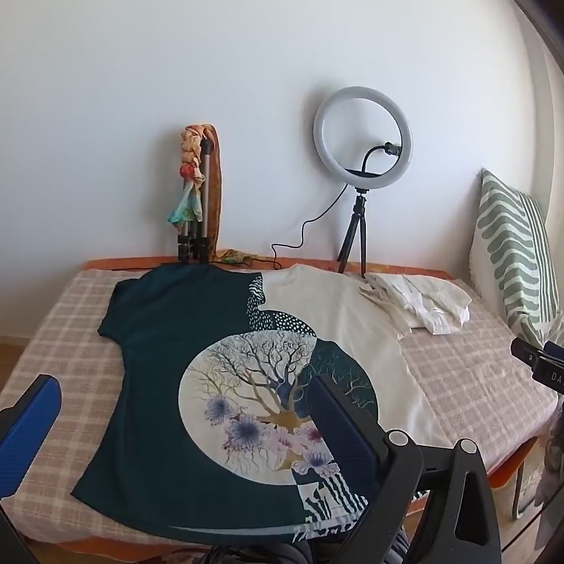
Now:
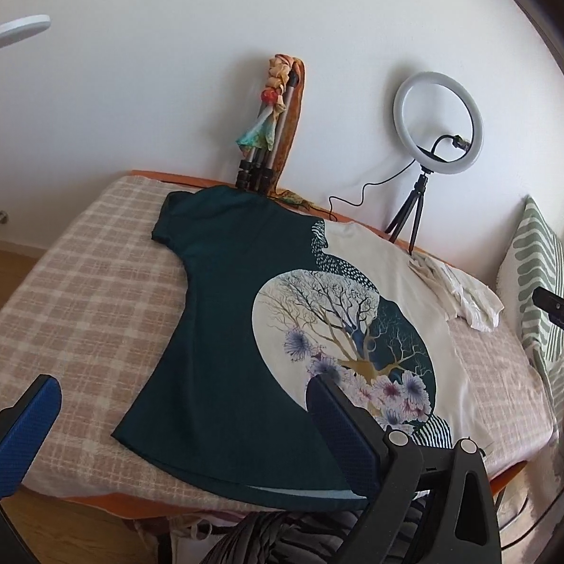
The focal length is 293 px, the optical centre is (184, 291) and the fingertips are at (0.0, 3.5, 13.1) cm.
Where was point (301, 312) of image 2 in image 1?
[226, 378]
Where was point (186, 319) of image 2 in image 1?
[120, 405]
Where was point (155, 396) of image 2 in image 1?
[100, 465]
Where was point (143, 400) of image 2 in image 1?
[91, 469]
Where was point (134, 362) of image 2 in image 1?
[85, 441]
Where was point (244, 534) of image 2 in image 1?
out of view
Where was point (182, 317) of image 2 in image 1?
[117, 403]
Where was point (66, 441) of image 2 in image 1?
[42, 500]
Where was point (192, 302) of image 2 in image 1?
[125, 390]
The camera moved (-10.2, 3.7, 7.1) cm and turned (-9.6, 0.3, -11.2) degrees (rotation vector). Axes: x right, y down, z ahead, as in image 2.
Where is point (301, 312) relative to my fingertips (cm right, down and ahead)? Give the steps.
In image 1: (226, 378)
Lens distortion: too large to triangulate
Depth ≈ 32.7 cm
Right of the camera ≈ 13.9 cm
Down from the camera ≈ 2.5 cm
Offset = (right, down, depth) − fingertips = (13.9, 2.5, 32.7) − (0.0, 3.5, 13.1) = (13.9, -1.0, 19.6) cm
Between the fingers? no
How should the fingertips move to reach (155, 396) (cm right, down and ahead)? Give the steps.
In image 1: (100, 465)
Lens distortion: too large to triangulate
Depth ≈ 22.8 cm
Right of the camera ≈ -2.3 cm
Down from the camera ≈ 8.6 cm
Offset = (right, down, depth) − fingertips = (-2.3, 8.6, 22.8) − (0.0, 3.5, 13.1) = (-2.3, 5.1, 9.7) cm
Between the fingers? no
